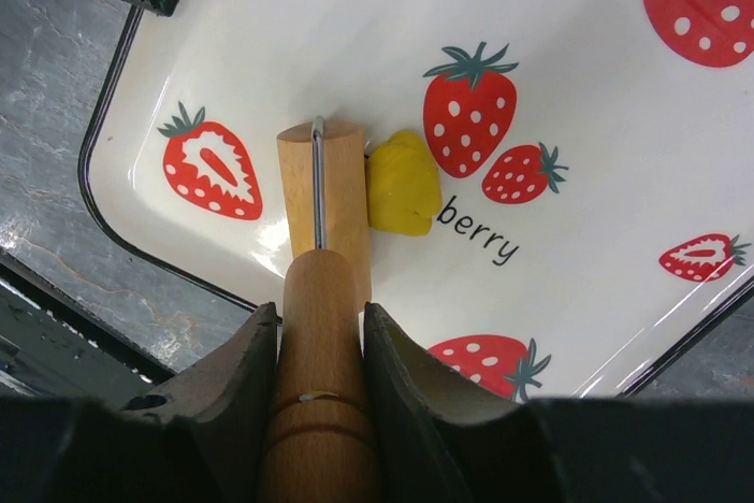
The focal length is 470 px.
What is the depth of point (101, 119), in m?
0.226
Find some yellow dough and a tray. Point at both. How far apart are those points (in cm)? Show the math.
Yellow dough: at (403, 172), depth ≈ 23.1 cm
Tray: at (561, 285), depth ≈ 27.7 cm
Difference across the image ≈ 11.8 cm
Depth difference = 27.7 − 23.1 = 4.6 cm
Straight-line distance = √(difference across the image² + depth difference²) = √(11.8² + 4.6²) = 12.7 cm
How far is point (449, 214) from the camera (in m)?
0.258
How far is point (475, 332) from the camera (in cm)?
29.3
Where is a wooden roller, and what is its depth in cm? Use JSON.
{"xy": [320, 477], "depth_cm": 8.9}
